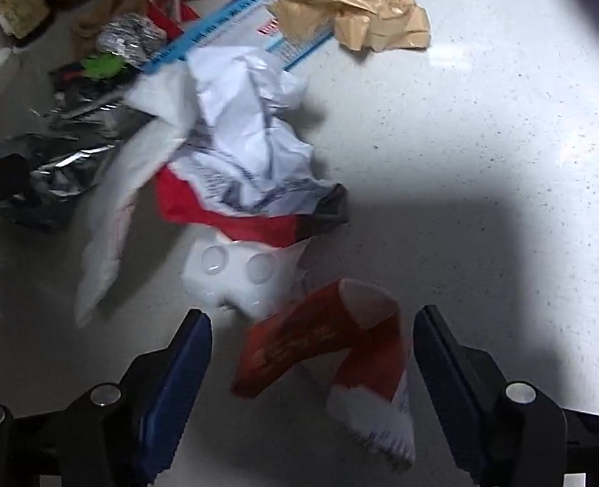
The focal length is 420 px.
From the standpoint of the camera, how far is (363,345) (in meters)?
0.133

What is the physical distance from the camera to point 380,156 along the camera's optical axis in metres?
0.176

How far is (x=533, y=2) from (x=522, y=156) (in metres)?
0.135

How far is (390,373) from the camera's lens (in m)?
0.129

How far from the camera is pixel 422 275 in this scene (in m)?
0.149

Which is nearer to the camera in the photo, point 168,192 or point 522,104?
point 168,192

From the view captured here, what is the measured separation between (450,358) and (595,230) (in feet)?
0.346

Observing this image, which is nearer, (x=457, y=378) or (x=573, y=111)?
(x=457, y=378)

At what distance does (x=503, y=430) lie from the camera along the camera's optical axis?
0.064 m

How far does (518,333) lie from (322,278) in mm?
76

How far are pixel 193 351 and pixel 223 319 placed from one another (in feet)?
0.210

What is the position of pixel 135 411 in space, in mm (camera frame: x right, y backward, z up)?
(-32, -72, -33)

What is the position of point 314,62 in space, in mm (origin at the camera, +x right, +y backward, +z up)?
(8, -213, 99)

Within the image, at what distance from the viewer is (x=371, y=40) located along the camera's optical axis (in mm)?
195

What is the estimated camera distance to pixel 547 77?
17.5cm

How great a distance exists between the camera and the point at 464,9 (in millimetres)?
210

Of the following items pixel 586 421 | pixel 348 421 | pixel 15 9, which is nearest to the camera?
pixel 586 421

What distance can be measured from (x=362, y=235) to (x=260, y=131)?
2.24 inches

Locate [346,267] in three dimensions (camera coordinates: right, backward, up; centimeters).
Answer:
(1.8, -15.8, -0.9)

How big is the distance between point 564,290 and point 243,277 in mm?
118

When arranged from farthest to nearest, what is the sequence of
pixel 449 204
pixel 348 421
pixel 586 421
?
1. pixel 449 204
2. pixel 348 421
3. pixel 586 421

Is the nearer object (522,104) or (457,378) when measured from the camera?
(457,378)

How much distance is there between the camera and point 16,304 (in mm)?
189
